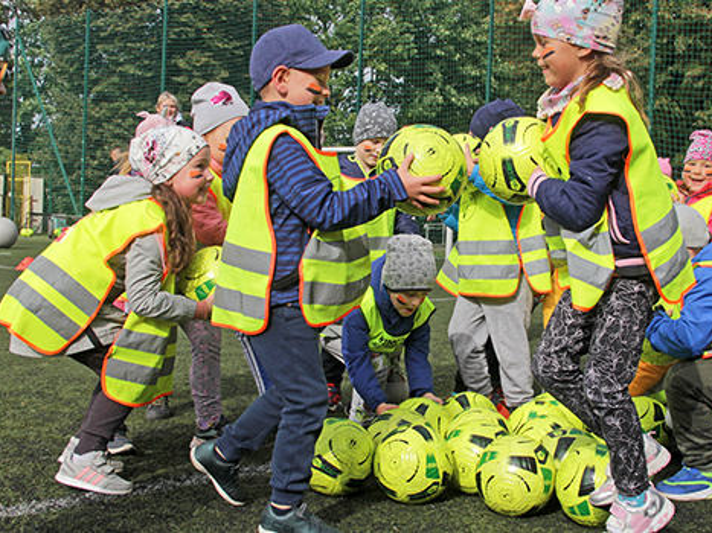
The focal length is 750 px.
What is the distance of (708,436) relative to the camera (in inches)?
141

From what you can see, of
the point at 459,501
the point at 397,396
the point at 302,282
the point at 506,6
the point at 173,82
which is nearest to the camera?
the point at 302,282

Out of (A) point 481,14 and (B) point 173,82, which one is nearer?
(A) point 481,14

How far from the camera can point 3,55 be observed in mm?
2473

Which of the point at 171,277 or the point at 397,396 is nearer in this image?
the point at 171,277

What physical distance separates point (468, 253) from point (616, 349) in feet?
6.27

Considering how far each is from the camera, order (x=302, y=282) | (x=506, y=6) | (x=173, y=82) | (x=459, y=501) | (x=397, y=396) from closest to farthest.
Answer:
(x=302, y=282)
(x=459, y=501)
(x=397, y=396)
(x=506, y=6)
(x=173, y=82)

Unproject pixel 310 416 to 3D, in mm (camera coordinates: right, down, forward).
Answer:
(-176, 590, 2993)

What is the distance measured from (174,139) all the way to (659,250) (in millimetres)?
2445

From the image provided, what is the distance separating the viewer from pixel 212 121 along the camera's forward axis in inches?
203

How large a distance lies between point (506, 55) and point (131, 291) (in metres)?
11.7

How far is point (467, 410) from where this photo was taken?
407cm

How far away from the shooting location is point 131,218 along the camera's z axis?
152 inches

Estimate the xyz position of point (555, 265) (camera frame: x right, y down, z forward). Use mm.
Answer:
(1325, -5, 4887)

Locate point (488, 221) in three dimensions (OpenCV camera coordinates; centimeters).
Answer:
(85, -29, 476)

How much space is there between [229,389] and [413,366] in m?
1.75

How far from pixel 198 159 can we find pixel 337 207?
1.48 meters

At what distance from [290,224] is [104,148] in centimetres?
2090

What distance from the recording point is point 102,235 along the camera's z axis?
3849 millimetres

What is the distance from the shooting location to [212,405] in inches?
178

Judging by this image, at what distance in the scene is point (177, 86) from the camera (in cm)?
2058

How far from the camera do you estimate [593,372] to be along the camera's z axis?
9.79 feet

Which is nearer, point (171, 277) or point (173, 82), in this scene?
point (171, 277)
